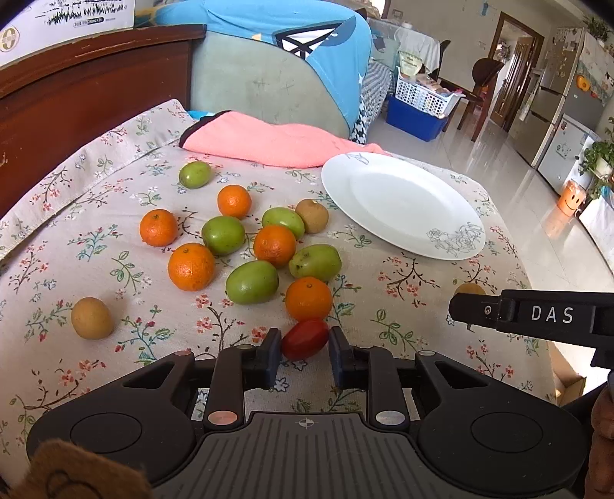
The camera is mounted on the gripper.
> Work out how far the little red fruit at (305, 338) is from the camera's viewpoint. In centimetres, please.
about 16.1 cm
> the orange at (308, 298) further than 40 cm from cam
no
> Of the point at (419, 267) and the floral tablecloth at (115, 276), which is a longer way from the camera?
the point at (419, 267)
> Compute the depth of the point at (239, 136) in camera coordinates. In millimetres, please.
about 336 mm
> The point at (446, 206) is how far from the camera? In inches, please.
about 13.5 in
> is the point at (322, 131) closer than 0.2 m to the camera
no
